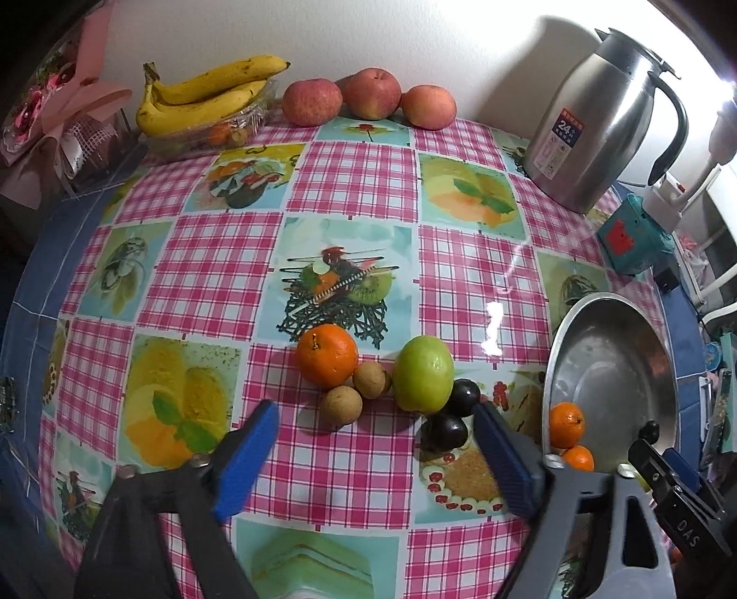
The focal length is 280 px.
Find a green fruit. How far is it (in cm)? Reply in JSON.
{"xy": [423, 367], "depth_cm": 16.2}
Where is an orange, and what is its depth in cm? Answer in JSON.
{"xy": [326, 348], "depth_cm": 16.4}
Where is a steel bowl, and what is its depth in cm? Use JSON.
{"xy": [607, 365], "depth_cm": 21.1}
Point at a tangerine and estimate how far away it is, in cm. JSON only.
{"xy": [576, 456], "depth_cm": 15.1}
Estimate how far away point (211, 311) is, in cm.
19.9
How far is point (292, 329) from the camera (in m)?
0.20
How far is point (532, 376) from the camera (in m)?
0.20
